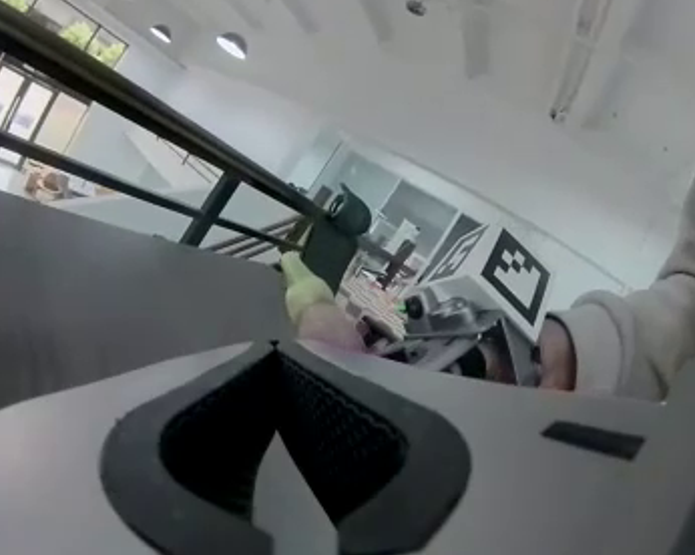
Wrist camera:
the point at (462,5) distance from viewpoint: 7 feet
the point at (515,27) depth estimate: 8 feet
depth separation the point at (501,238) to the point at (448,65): 11 feet
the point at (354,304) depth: 5 feet
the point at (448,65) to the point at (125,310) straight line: 15 feet
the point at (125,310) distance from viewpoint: 1 foot
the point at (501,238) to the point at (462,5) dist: 11 feet
